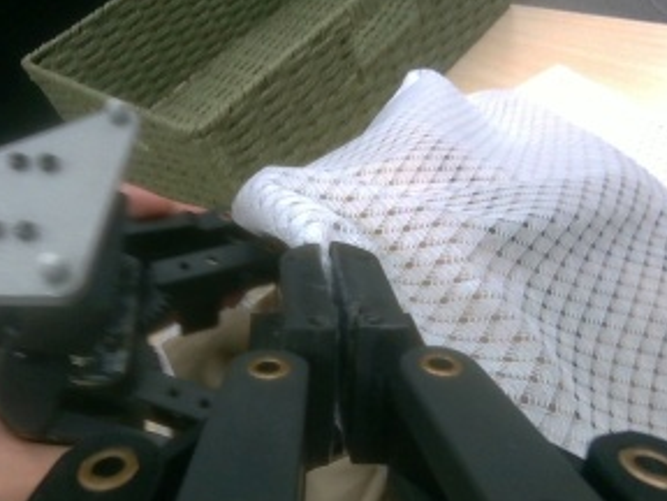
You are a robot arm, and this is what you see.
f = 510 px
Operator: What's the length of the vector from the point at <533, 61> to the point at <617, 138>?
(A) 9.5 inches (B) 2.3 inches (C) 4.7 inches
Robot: C
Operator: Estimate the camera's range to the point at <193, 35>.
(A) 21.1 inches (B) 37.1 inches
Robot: A
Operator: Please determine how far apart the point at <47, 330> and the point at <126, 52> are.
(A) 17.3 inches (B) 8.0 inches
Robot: A
